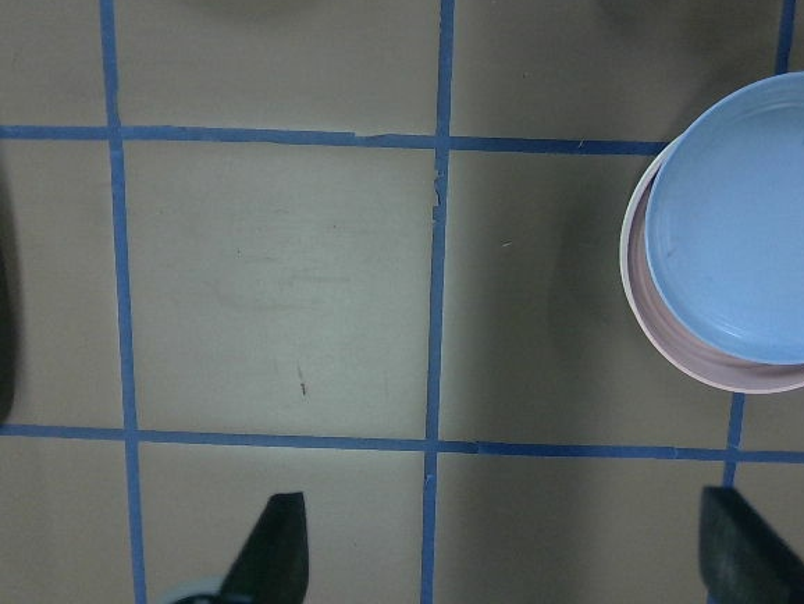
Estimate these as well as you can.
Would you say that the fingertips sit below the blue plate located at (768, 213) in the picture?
yes
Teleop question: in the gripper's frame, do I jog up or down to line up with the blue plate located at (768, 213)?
up
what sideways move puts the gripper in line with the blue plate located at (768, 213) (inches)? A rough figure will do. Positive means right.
9
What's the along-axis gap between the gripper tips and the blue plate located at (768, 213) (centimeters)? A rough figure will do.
32
